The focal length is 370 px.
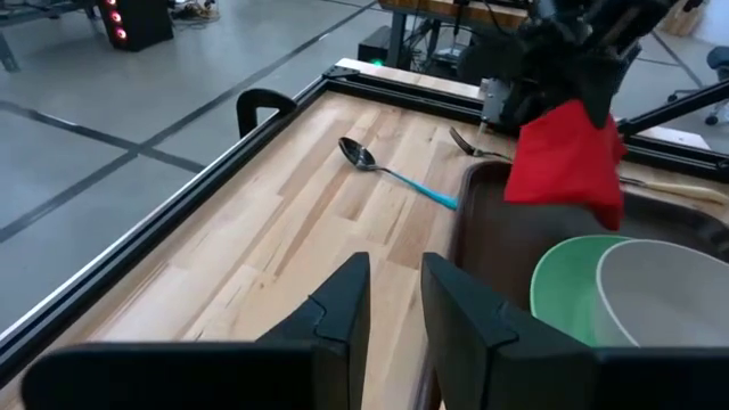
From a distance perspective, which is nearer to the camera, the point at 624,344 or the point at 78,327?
the point at 624,344

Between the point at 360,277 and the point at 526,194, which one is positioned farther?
the point at 526,194

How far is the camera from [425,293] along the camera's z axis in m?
0.101

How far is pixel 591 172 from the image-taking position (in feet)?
1.285

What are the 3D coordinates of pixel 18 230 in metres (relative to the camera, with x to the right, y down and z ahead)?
(-1.503, 0.095, 1.577)

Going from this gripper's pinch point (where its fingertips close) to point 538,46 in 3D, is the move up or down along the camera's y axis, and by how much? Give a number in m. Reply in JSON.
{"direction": "up", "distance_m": 0.207}

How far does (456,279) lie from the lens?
8.5 centimetres

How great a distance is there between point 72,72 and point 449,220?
345.7cm

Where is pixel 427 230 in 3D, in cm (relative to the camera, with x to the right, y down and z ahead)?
(7.5, 2.7, 46.0)

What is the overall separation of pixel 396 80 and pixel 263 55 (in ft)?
9.729

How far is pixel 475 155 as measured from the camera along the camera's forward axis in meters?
0.601

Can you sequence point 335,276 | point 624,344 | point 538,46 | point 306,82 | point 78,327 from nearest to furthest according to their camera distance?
point 335,276 < point 624,344 < point 78,327 < point 538,46 < point 306,82

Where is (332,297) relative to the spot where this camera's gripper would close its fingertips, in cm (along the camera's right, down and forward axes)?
(-1.7, -0.1, -3.4)

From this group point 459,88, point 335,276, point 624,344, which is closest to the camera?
point 335,276

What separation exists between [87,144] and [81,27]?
2.262 m

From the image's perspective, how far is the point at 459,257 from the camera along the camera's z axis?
1.366 feet

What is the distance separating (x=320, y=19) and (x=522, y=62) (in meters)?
4.417

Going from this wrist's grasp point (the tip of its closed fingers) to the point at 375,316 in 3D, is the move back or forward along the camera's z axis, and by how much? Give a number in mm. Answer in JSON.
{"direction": "forward", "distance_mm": 252}

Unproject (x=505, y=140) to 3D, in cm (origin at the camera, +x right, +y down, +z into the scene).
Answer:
(24.3, -11.9, 64.8)

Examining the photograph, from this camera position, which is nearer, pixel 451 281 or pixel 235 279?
pixel 451 281

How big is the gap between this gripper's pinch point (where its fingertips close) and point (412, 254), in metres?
0.323

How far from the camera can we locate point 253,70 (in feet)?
9.997

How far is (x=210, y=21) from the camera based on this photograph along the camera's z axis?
155.49 inches

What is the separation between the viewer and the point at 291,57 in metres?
3.330

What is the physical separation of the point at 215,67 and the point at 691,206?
3.253 meters

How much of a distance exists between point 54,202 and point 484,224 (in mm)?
2047

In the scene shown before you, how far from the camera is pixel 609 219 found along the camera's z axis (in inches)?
16.32
